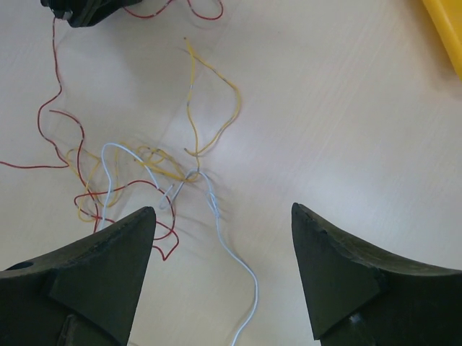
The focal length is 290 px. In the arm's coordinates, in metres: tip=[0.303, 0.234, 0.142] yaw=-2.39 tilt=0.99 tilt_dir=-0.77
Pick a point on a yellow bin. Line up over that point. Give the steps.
Yellow bin: pixel (445, 12)
Going straight down, the gripper lands at: (237, 209)
Error right in the image ≈ 0.172 m
Error up in the image ≈ 0.157 m
Image right, in the arm's axes = (cos(yaw), sin(yaw)) = (cos(-2.39), sin(-2.39)) = (-0.731, -0.683)
Image up, in the arm's axes = (-sin(yaw), cos(yaw)) = (0.683, -0.731)
Move = error right * image right + error up * image up = 0.172 * (-0.731, -0.683) + 0.157 * (0.683, -0.731) = (-0.019, -0.232) m
Target = tip + move = (0.303, 0.234) + (-0.019, -0.232) = (0.284, 0.002) m
Distance to move = sqrt((-0.019)^2 + (-0.232)^2) = 0.233 m
Lined up before moving (within 0.02 m)? 0.233 >= 0.02, so no
